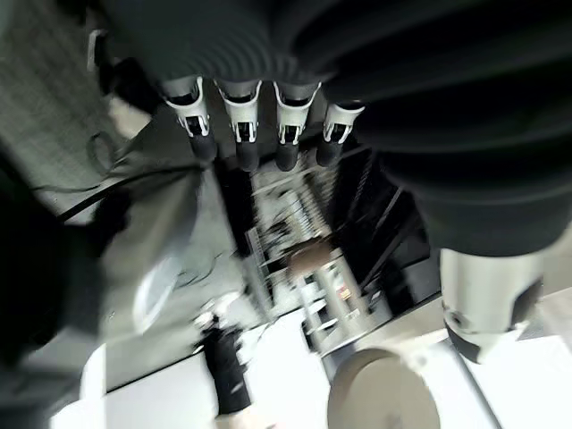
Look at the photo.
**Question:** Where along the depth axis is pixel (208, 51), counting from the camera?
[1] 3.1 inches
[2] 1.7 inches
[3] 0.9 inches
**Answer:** [1] 3.1 inches

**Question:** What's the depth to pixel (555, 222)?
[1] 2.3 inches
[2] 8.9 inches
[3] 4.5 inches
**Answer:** [3] 4.5 inches

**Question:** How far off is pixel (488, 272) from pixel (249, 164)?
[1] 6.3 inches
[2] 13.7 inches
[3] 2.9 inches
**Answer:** [1] 6.3 inches

